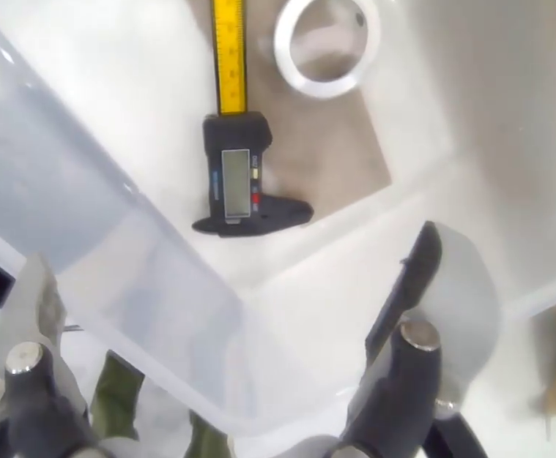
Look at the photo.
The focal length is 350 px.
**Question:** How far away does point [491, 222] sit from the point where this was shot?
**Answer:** It's about 199 millimeters away.

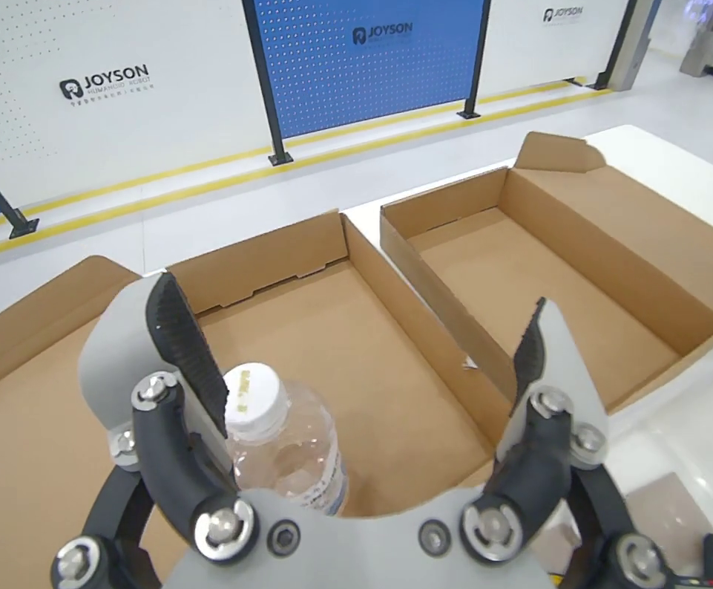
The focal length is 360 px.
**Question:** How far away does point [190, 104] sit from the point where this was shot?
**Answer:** It's about 1909 millimeters away.

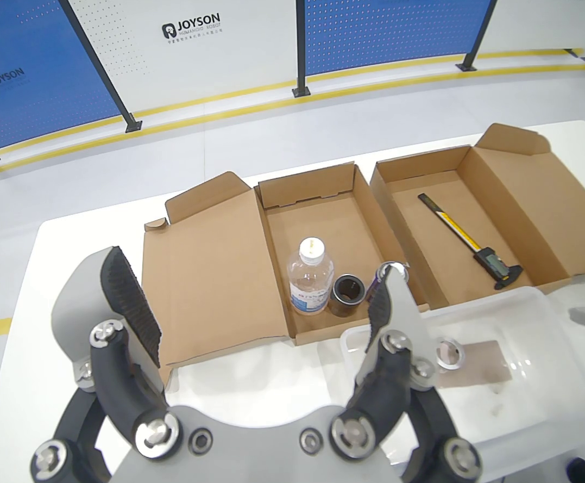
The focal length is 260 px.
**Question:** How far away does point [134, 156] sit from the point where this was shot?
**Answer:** It's about 1958 millimeters away.

